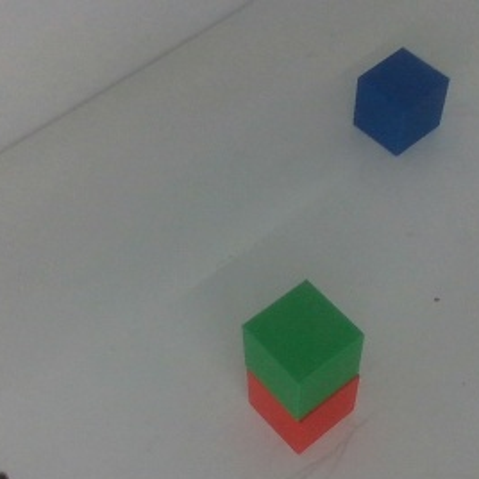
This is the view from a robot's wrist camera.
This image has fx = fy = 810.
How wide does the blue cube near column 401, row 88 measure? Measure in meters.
The blue cube near column 401, row 88: about 0.072 meters.
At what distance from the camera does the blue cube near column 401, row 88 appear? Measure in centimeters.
I'd estimate 63.2 centimeters.
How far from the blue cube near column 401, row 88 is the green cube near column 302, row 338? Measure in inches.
About 11.3 inches.
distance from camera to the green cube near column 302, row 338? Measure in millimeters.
The green cube near column 302, row 338 sits about 438 millimeters away.
